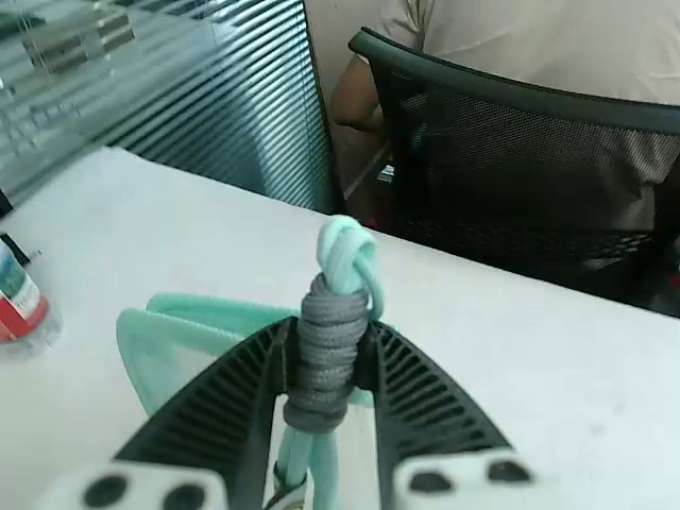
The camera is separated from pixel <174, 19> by 830 millimeters.
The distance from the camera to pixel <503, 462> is 80 millimeters.
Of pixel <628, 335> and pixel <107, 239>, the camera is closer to pixel <628, 335>.
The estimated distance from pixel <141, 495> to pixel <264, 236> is 537 millimeters.
